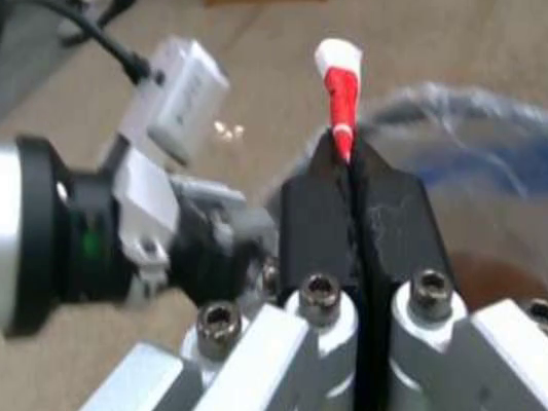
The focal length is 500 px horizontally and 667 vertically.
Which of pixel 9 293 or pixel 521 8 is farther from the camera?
pixel 521 8

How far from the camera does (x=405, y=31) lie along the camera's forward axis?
3.800ft

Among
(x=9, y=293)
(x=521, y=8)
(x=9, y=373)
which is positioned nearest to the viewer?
(x=9, y=293)

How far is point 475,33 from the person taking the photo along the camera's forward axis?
1.08m

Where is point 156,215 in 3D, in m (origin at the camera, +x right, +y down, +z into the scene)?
(-0.057, 0.003, 0.250)

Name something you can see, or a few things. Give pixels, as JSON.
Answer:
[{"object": "red wrapper strip", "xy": [340, 96]}]

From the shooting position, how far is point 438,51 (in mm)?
1072

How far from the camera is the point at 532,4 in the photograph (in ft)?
3.59

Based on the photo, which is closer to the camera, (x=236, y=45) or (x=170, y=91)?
(x=170, y=91)

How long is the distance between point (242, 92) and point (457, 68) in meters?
0.48

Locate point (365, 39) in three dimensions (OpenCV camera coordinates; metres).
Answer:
(0.217, -0.296, 1.173)

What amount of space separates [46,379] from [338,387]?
0.82 m

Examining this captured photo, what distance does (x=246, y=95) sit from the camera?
1152 millimetres

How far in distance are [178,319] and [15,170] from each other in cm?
58.9

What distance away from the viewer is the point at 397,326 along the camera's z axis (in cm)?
9.1

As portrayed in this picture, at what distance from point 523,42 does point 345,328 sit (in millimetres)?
1092

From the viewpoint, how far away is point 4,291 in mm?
233

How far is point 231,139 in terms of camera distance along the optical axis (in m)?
1.06
